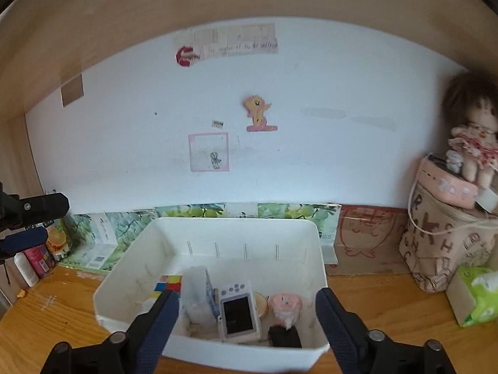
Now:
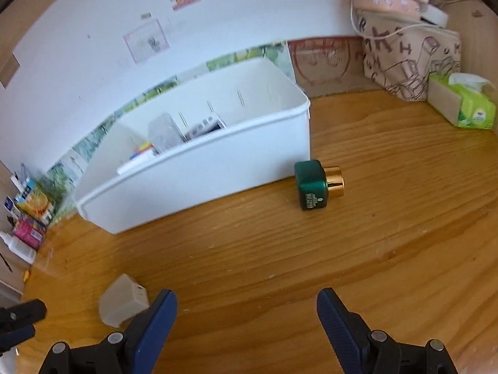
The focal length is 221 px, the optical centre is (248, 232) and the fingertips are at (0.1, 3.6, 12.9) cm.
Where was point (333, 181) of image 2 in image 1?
out of view
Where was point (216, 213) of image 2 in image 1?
out of view
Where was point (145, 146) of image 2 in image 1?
[174, 281]
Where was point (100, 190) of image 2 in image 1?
[119, 323]
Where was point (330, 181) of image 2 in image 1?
out of view
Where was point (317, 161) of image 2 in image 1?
out of view
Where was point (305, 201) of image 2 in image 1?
out of view
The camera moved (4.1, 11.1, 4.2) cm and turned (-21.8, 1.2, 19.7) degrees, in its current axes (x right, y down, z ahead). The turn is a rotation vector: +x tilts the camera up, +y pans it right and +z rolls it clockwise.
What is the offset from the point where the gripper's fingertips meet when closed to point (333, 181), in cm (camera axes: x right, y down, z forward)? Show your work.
Match in image 1: out of view, so can't triangulate
Depth by eye ≈ 17.8 cm
Right of the camera ≈ 7.4 cm
Down from the camera ≈ -4.5 cm
From the fingertips = (right, down, depth) − fingertips = (7.4, -4.5, 17.8) − (0.1, 3.6, 12.9) = (7.3, -8.1, 4.9) cm
Between the fingers? no
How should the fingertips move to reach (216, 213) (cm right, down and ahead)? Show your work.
Match in image 1: out of view, so can't triangulate
Depth by eye ≈ 23.9 cm
Right of the camera = (x − centre x) × depth ÷ focal length = (216 − 248) × 23.9 ÷ 221 = -3.5 cm
Down from the camera = (y − centre y) × depth ÷ focal length = (213 − 232) × 23.9 ÷ 221 = -2.1 cm
From the fingertips = (right, down, depth) − fingertips = (-3.5, -2.1, 23.9) − (0.1, 3.6, 12.9) = (-3.6, -5.7, 11.0) cm
Between the fingers? no
